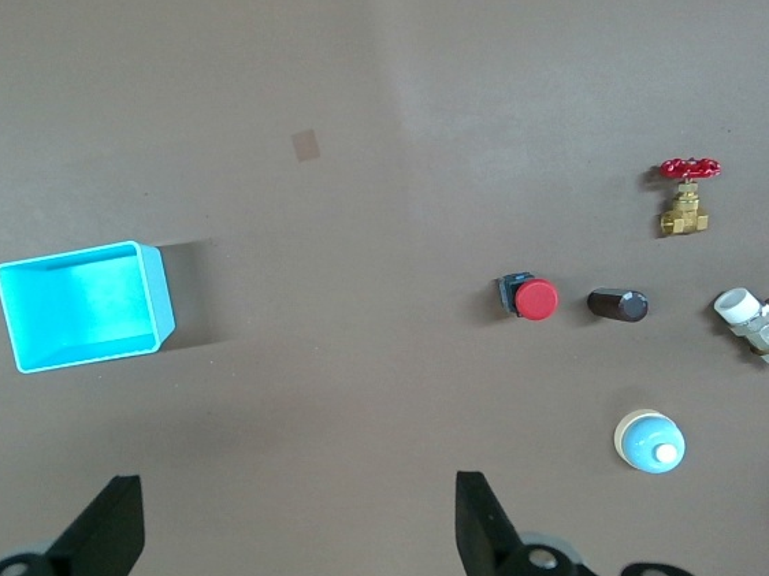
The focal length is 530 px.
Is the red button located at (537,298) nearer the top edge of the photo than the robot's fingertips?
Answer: Yes.
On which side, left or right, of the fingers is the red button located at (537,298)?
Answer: Right.
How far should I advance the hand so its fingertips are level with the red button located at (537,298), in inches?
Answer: Around 12.6 in.
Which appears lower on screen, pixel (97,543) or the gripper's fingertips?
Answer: Pixel (97,543).
